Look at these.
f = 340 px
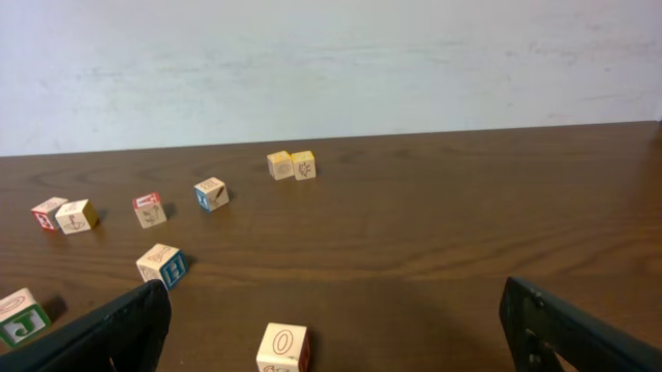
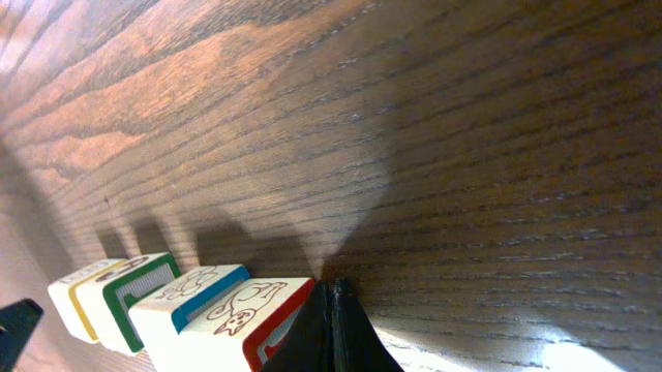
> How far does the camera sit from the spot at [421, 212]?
74mm.
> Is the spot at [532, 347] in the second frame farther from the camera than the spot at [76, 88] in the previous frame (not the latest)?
No.
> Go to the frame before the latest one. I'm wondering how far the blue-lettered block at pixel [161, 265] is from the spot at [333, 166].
278mm.
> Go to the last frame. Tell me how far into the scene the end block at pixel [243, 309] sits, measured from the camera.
95mm.
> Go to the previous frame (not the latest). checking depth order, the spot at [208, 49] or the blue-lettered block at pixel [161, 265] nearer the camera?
The blue-lettered block at pixel [161, 265].
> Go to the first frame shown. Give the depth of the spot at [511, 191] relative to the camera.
424mm.
